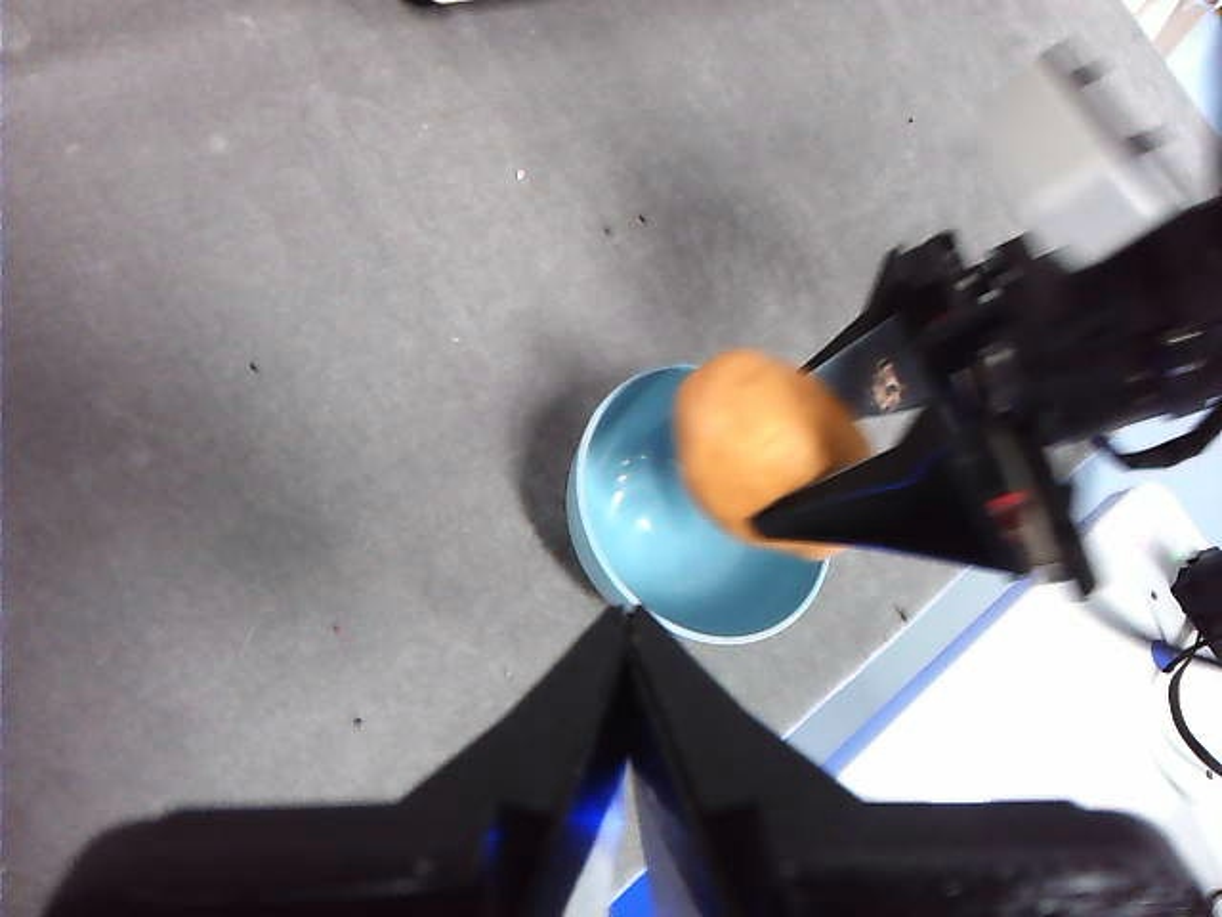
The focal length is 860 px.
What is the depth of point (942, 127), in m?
0.60
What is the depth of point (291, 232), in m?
0.38
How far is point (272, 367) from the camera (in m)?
0.35
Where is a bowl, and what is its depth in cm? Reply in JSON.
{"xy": [659, 537], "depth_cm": 39.9}
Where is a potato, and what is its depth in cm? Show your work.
Location: (762, 446)
Endpoints: (741, 537), (790, 366)
Apparent size = sqrt((790 - 741)^2 + (537 - 366)^2) = 178 px
Physical size: about 6.2 cm
Depth = focal length * physical size / apparent size = 860 * 6.2 / 178 = 30.0 cm
